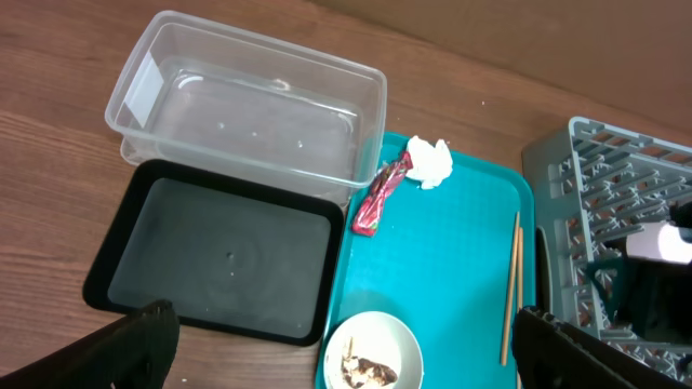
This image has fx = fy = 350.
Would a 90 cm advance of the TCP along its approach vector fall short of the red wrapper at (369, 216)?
no
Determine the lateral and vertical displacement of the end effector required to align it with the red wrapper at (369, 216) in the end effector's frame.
right 3.2 cm, down 17.4 cm
